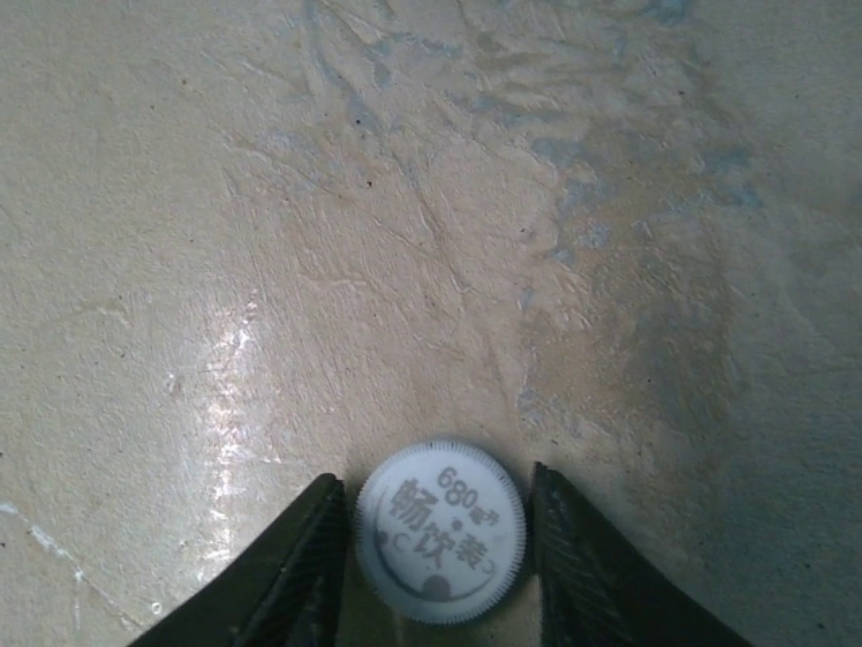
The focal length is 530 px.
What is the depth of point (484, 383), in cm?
10.3
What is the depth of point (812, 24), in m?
0.12
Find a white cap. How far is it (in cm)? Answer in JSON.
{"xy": [439, 531], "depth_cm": 8.9}
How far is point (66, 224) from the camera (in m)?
0.11
